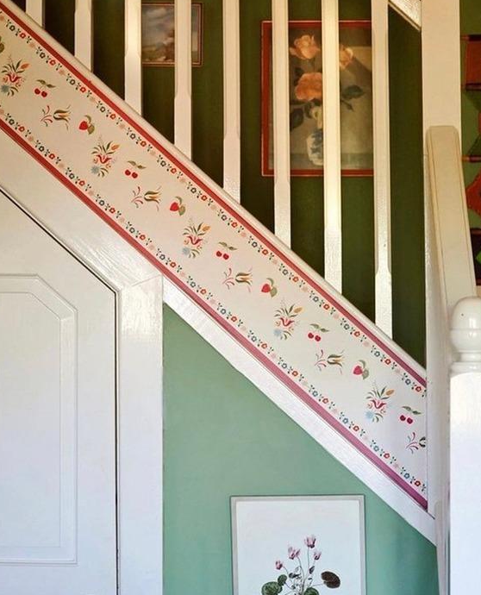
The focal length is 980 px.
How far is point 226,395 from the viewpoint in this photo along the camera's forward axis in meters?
2.26

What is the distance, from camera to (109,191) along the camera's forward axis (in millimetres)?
2254

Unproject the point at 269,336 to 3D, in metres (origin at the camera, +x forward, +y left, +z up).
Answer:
(2.22, -0.07, -0.09)

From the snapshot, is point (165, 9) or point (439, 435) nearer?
point (439, 435)

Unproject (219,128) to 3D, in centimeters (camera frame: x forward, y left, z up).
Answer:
(324, 7, 56)

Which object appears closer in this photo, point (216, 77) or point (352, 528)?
point (352, 528)

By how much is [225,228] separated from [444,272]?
21.3 inches

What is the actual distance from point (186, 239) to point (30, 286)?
1.28ft

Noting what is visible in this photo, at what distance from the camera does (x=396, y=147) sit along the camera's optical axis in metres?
3.21

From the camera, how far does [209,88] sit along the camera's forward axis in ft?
10.7

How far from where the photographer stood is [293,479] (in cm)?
225

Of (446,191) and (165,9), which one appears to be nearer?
(446,191)

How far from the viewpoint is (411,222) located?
3.22 metres

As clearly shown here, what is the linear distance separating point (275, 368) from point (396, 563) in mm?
518

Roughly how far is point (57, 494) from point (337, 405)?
2.24 ft

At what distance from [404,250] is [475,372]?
1518mm

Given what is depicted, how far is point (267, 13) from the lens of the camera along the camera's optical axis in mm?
3235

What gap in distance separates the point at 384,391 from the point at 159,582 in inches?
26.4

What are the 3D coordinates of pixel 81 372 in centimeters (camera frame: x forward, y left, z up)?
(229, 37, -17)

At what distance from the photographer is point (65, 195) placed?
7.44 ft

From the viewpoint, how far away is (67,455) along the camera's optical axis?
230 cm
